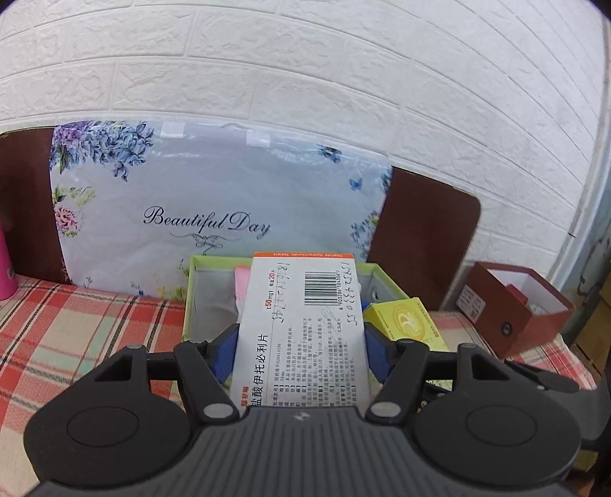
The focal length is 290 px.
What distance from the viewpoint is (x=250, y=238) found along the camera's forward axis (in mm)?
380

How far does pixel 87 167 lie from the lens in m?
0.28

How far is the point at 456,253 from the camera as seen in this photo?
0.47 m

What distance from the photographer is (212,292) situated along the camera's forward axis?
1.231ft

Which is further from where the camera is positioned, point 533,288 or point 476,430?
point 533,288

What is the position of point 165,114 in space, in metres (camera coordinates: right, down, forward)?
(-0.173, -0.183, 0.296)

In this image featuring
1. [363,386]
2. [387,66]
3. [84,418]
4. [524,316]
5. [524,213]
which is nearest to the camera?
[84,418]

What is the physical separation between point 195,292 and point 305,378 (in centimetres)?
25.7

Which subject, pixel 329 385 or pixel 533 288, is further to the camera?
pixel 533 288

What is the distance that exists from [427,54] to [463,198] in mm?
243

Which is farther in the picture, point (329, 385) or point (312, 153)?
point (312, 153)

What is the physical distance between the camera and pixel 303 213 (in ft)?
1.24

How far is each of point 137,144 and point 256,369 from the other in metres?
0.31

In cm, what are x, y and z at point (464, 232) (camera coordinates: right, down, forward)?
(29.1, -4.7, 44.9)

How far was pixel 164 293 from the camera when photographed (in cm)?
40.1

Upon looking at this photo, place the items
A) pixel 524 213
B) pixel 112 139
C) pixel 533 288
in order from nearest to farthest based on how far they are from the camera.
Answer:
pixel 112 139
pixel 524 213
pixel 533 288

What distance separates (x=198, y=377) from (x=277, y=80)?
346 mm

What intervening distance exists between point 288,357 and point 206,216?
277 mm

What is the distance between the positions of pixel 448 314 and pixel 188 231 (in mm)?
494

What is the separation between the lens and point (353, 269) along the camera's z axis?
0.540ft

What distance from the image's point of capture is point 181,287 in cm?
40.2

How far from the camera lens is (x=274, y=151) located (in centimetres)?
33.0

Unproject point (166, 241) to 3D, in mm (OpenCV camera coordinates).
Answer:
(-186, -24, 359)
